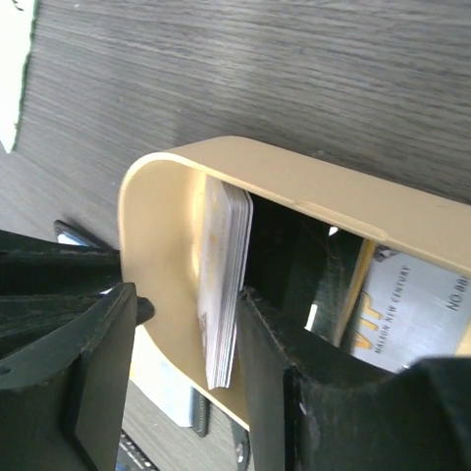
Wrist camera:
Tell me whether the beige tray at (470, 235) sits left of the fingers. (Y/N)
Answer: N.
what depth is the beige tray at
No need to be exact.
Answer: About 9 cm.
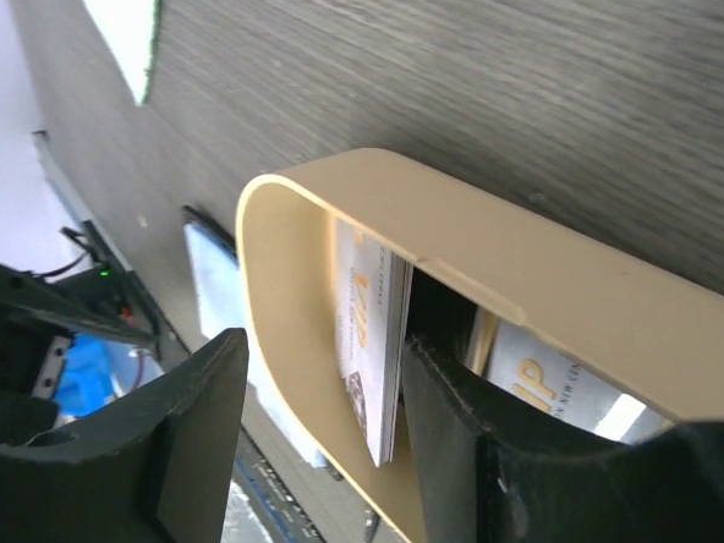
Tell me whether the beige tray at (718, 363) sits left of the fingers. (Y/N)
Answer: N.
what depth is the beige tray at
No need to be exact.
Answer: About 8 cm.
